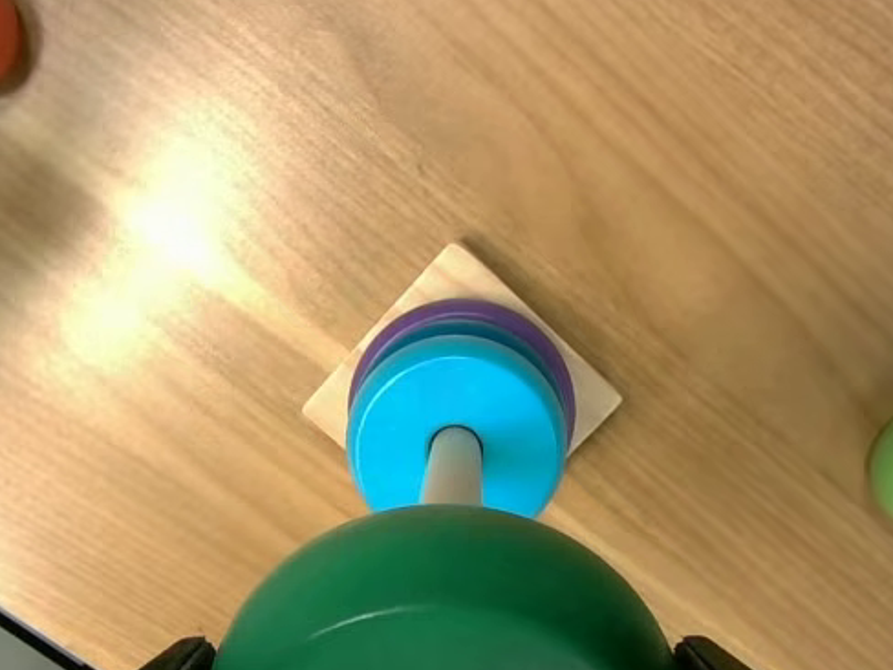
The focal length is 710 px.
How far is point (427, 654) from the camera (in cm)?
7.4
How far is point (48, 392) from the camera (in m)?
0.282
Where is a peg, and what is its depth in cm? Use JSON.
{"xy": [454, 467], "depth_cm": 17.4}
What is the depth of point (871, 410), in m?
0.273
